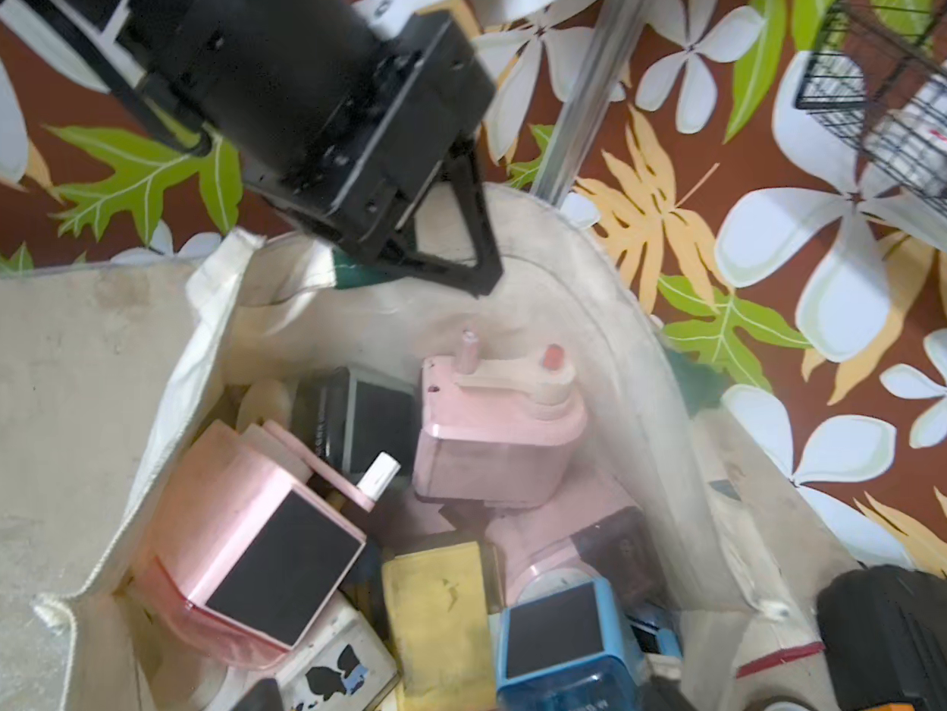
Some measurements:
The gripper backs away from the blue sharpener at (562, 658) by moving to the left.
In the image, the sideways direction away from the yellow sharpener at (438, 616) for the gripper is right.
